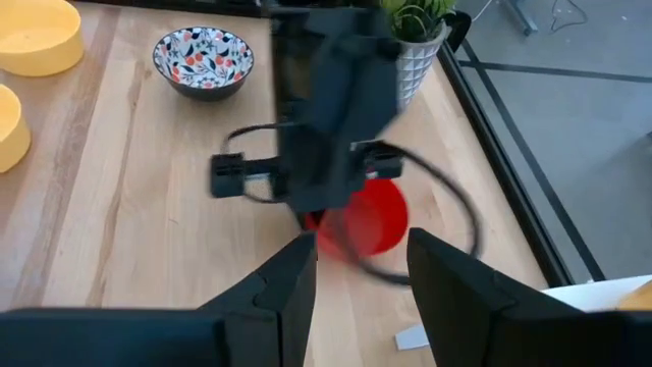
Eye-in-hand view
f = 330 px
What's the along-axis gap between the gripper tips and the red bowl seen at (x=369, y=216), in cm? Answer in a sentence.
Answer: Looking down the gripper's axis, the fingertips are behind the red bowl seen at (x=369, y=216) by 23.7 cm.
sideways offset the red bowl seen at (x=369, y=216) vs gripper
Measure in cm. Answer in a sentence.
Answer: To be in line with the red bowl seen at (x=369, y=216), the fingertips should slide 3.5 cm right.
